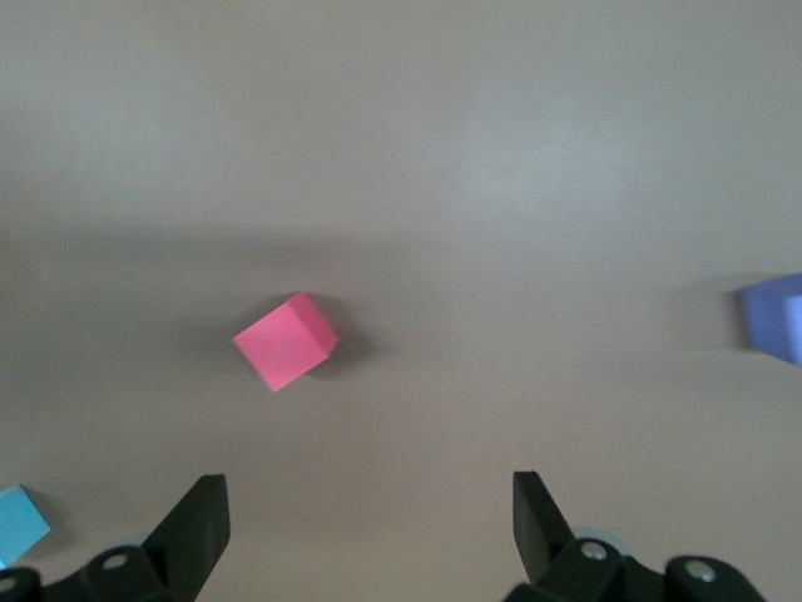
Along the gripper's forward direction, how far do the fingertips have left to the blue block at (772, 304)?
The blue block at (772, 304): 25.0cm.
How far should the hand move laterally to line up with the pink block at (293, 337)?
It's 8.1cm to the left.
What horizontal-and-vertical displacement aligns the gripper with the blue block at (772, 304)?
Go 32.9cm to the right and 3.0cm up.
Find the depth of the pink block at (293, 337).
It's roughly 41.3cm from the lens.
